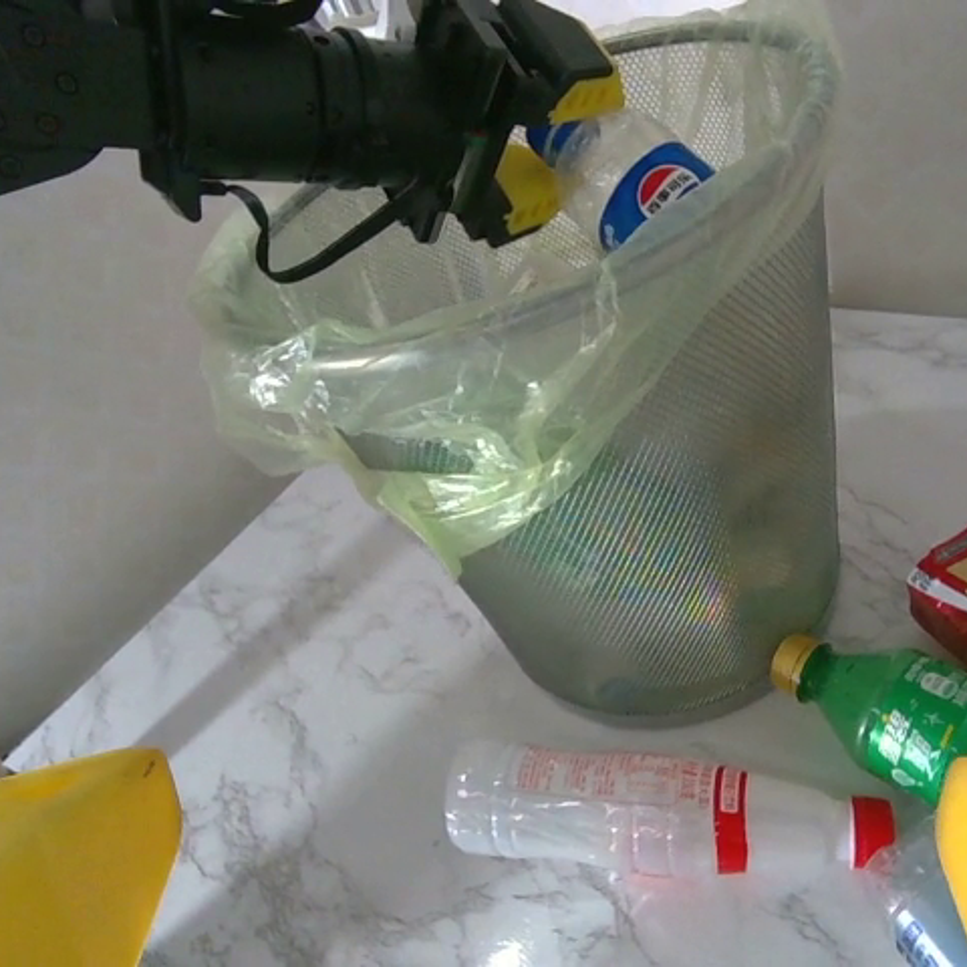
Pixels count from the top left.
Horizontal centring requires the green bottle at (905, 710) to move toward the left.
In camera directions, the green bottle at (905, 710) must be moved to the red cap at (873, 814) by 1 centimeter to the left, 5 centimeters down and 0 centimeters forward.
